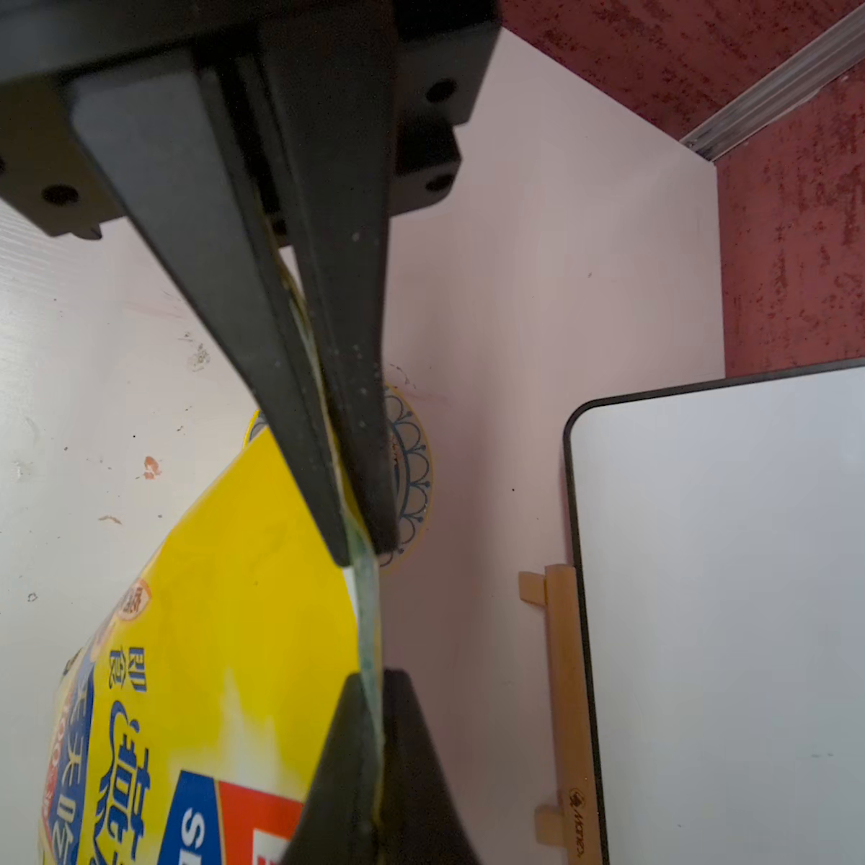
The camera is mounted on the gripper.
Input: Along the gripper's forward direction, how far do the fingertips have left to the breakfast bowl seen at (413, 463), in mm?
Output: 210 millimetres.
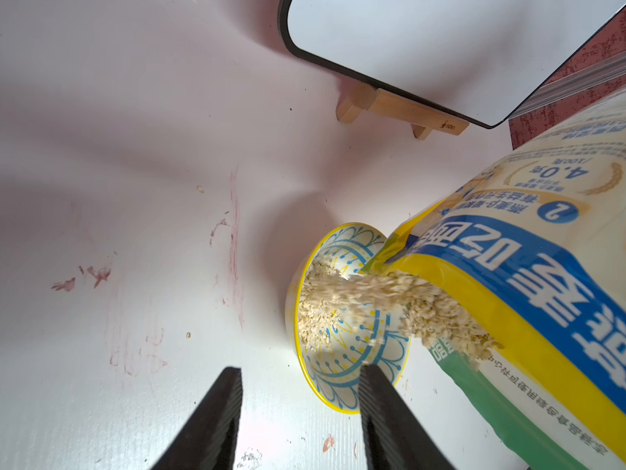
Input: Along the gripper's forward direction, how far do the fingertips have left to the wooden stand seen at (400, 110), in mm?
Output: 225 millimetres.
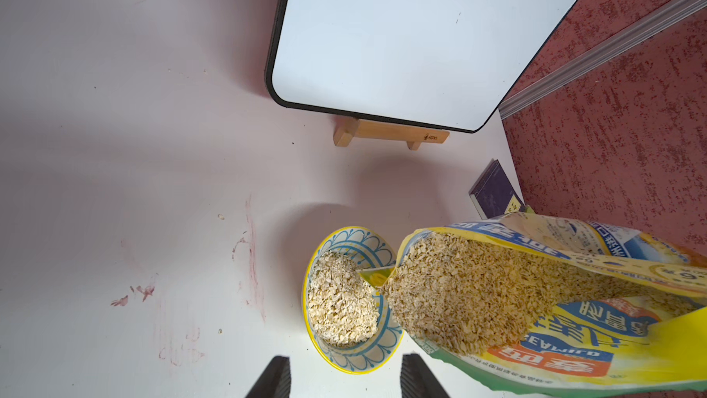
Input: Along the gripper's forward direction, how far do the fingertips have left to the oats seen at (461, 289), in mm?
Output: 88 millimetres.
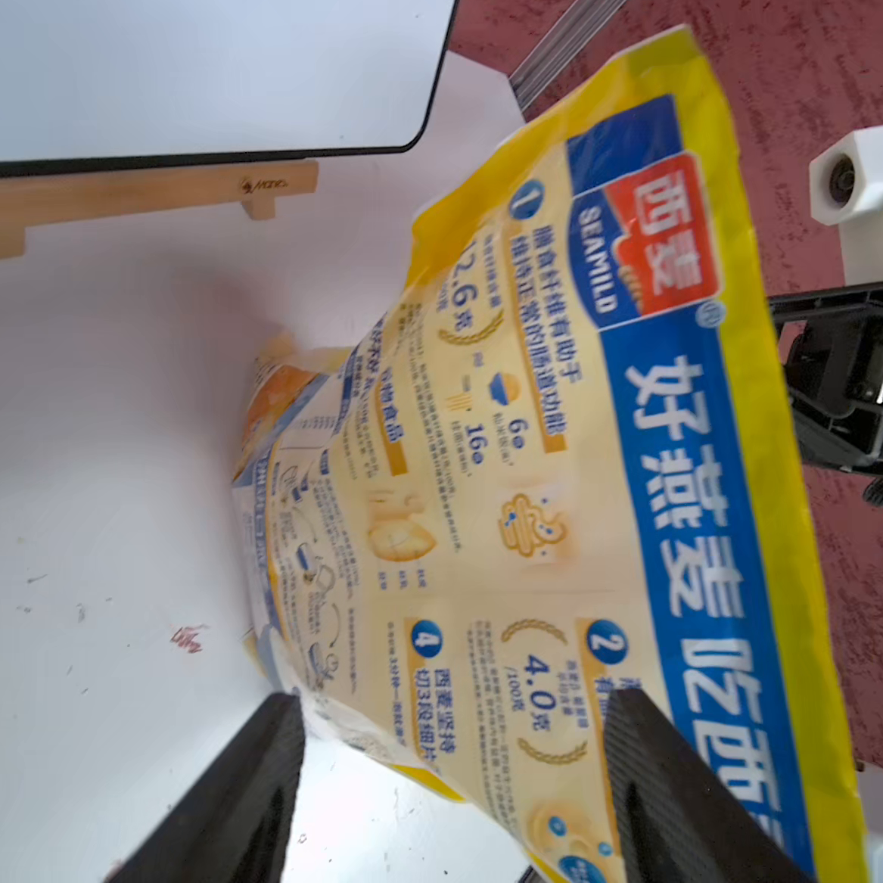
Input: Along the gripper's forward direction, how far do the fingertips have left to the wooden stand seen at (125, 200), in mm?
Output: 221 millimetres.
